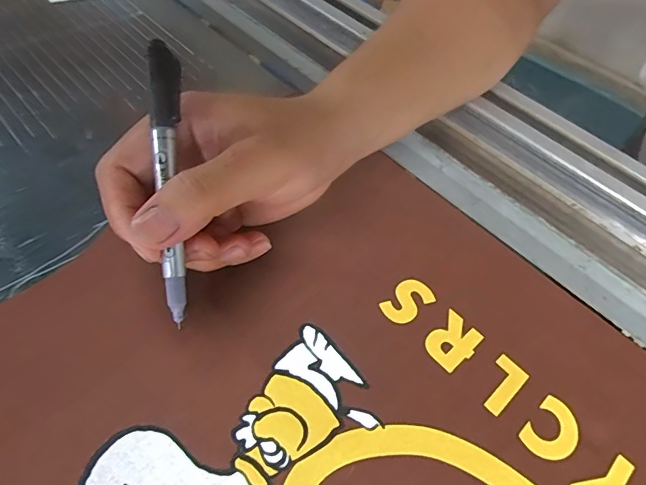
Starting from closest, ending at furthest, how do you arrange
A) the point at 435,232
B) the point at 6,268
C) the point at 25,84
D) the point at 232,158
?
the point at 232,158 → the point at 6,268 → the point at 435,232 → the point at 25,84

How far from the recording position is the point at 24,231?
0.267 meters

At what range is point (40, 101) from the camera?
343 millimetres

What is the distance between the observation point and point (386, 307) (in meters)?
0.263

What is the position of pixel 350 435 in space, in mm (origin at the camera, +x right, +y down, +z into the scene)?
(13, 91, 215)

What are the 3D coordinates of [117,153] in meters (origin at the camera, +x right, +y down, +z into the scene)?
(-0.092, -0.040, 0.204)

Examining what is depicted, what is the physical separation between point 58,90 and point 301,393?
11.85 inches

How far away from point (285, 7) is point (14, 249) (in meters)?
0.325

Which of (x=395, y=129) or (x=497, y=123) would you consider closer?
(x=395, y=129)

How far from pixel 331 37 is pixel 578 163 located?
23.8 cm

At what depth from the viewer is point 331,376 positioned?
0.234 m

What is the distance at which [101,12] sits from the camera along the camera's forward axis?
432 millimetres

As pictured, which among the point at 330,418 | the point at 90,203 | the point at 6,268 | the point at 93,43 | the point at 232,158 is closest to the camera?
the point at 232,158

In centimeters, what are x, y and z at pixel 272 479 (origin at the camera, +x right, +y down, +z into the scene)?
(-2.2, 10.4, 20.1)

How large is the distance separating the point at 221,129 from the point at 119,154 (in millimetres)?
47

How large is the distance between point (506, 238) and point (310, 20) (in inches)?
10.42

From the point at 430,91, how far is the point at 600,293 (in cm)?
18.3

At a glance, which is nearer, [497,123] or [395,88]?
[395,88]

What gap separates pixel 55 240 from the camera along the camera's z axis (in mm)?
265

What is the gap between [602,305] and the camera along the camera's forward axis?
0.321m

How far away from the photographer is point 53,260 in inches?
10.14

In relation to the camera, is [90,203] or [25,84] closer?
[90,203]

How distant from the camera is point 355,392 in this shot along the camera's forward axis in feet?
0.754
